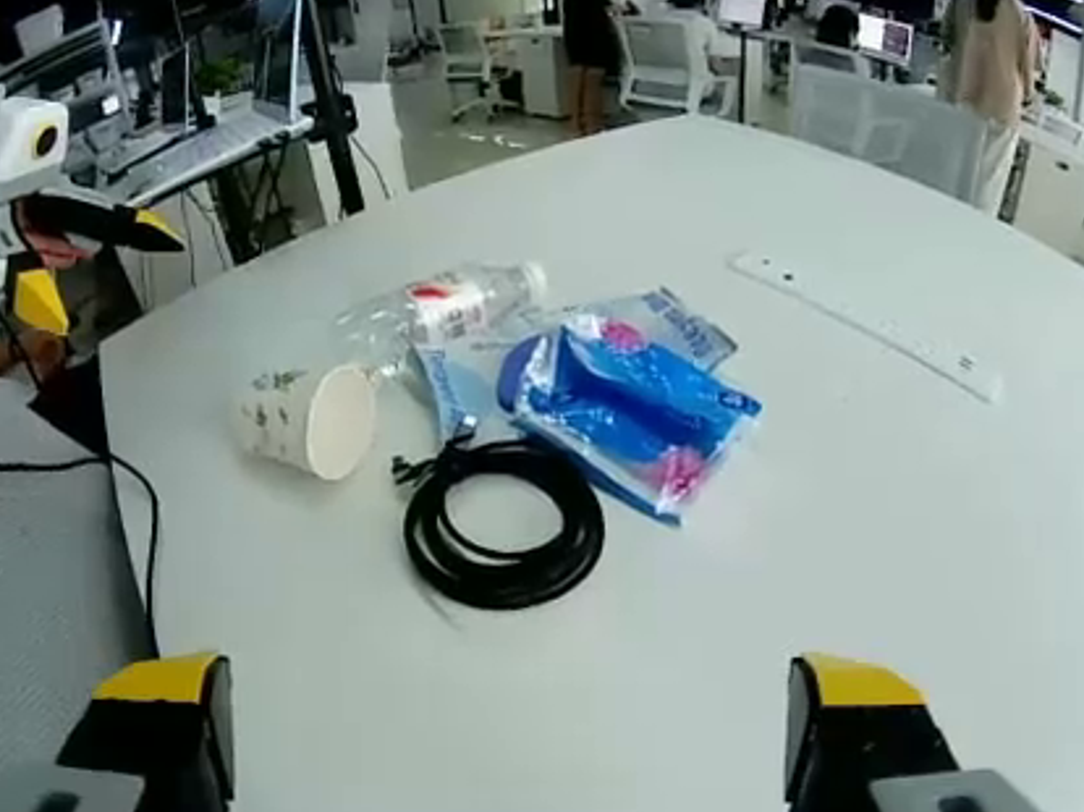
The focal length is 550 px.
Query: In image coordinates where x increases rightward, what sign, negative or positive, does the horizontal displacement from the blue wipes packet near (640, 417) to the white paper cup have?
Result: negative
Query: If someone pokes the right side of the white paper cup from the camera's perspective, does it slide closer or farther with respect to the blue wipes packet near (640, 417)?
Result: farther
